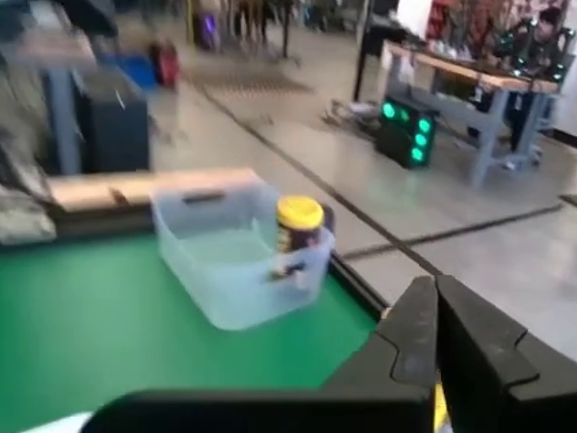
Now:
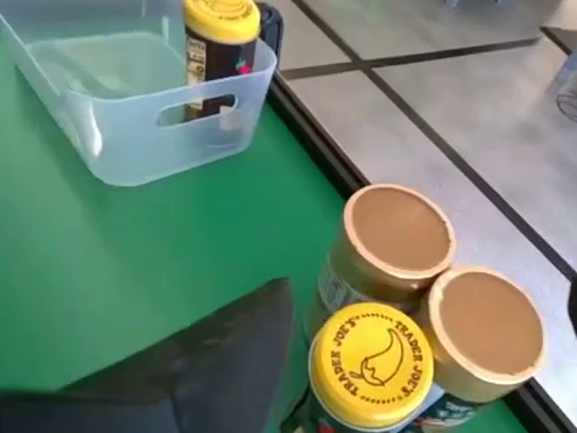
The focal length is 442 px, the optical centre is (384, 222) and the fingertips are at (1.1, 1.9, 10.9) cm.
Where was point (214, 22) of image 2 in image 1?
[295, 217]
